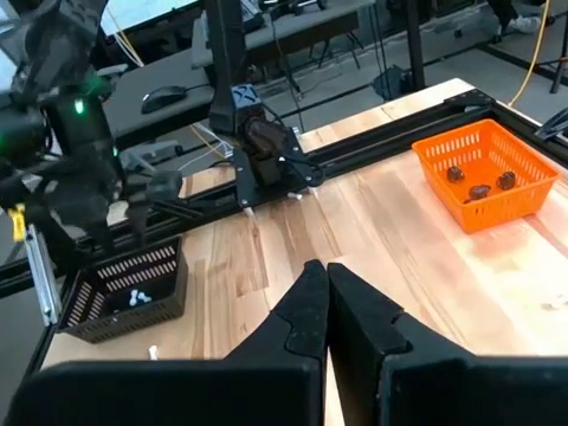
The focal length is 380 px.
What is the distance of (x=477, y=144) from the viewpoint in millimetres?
526

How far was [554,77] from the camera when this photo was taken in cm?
217.7

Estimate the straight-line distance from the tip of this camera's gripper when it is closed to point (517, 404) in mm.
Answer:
75

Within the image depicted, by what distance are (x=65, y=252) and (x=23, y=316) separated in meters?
1.801

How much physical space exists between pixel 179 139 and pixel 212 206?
2690 mm

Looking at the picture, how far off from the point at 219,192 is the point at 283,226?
0.506 ft

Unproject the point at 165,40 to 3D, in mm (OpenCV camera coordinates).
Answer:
(-934, -1356, 3019)

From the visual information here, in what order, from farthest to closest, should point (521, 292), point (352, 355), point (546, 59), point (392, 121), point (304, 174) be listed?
1. point (546, 59)
2. point (392, 121)
3. point (304, 174)
4. point (521, 292)
5. point (352, 355)

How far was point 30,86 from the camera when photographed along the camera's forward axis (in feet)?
1.233

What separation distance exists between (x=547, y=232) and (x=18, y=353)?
7.126 feet

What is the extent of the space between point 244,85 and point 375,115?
1.009 feet

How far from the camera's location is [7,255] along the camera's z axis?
2639 millimetres

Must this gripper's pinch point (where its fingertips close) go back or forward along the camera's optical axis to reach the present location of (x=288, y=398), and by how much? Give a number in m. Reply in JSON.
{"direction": "back", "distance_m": 0.074}

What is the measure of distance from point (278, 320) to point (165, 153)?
10.245ft

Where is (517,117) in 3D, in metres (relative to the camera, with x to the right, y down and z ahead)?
(0.348, -0.142, 0.557)

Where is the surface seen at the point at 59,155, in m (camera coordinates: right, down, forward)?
(-0.240, -0.062, 0.414)

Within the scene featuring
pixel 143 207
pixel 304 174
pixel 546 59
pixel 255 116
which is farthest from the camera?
pixel 546 59

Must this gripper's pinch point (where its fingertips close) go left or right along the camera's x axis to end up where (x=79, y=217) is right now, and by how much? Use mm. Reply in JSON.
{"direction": "left", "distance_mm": 236}

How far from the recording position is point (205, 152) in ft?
9.551

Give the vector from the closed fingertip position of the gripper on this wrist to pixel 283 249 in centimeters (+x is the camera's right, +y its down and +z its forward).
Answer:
(-1.4, 3.1, 42.3)

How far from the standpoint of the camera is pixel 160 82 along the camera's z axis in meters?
1.130

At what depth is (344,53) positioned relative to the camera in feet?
11.473

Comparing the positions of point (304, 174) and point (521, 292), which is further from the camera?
point (304, 174)

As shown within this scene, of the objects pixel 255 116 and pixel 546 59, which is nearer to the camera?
pixel 255 116

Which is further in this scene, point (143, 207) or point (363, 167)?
point (363, 167)

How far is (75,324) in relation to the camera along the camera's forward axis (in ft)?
1.544

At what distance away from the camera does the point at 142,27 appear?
290.8 centimetres
